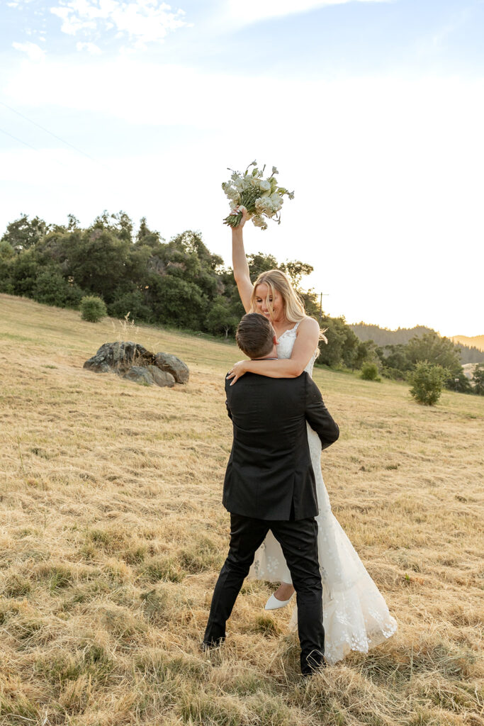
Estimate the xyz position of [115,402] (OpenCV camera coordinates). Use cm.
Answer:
(-251, 78, 995)

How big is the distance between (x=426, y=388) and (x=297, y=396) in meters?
17.3

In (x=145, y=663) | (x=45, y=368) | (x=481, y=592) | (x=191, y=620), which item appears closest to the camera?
(x=145, y=663)

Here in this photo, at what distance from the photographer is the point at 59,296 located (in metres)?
34.4

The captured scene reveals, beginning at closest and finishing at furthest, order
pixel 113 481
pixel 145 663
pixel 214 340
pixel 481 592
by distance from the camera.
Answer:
pixel 145 663 < pixel 481 592 < pixel 113 481 < pixel 214 340

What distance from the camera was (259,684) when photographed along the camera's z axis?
254 cm

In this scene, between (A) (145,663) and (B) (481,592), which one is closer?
(A) (145,663)

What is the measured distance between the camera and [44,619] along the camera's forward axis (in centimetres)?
299

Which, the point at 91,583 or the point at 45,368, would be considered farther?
the point at 45,368

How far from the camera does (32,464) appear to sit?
592cm

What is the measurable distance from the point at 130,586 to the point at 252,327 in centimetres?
215

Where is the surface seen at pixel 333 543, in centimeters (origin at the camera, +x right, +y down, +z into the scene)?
(50, 100, 278)

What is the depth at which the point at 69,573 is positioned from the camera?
3641mm

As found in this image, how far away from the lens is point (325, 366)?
131ft

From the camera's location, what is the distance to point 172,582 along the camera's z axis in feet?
12.1

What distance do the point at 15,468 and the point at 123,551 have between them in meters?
2.36

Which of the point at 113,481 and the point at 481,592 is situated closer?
the point at 481,592

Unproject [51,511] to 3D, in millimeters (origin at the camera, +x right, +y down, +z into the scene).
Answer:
(-1788, 1393, 4727)

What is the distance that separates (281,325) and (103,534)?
2644 mm

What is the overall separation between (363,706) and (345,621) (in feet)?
1.35

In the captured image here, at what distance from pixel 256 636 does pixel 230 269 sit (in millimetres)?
45756

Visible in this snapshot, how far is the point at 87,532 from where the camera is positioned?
432cm

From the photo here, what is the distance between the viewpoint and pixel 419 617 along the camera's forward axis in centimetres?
340
